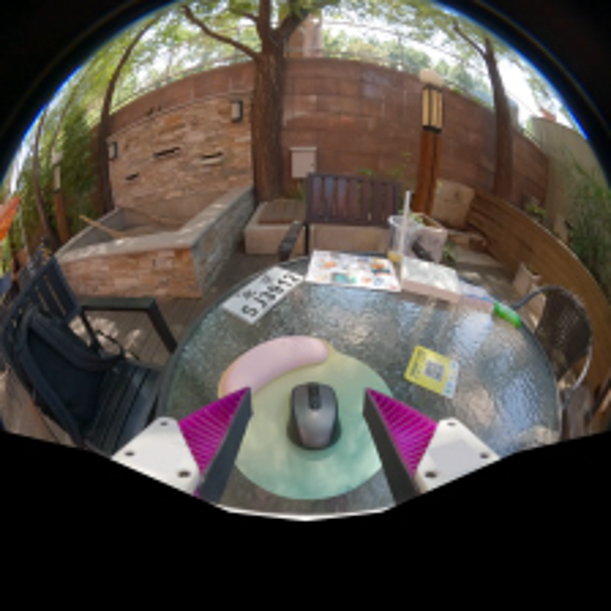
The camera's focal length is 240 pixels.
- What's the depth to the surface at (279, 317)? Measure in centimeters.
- 43.1 centimeters.
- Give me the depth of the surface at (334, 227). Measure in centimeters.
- 210.7 centimeters.
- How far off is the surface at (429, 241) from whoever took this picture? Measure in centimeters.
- 163.4 centimeters.
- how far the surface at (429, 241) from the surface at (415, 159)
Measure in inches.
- 80.4 inches.
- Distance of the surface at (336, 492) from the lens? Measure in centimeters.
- 20.0 centimeters.
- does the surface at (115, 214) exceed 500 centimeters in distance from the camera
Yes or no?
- No.
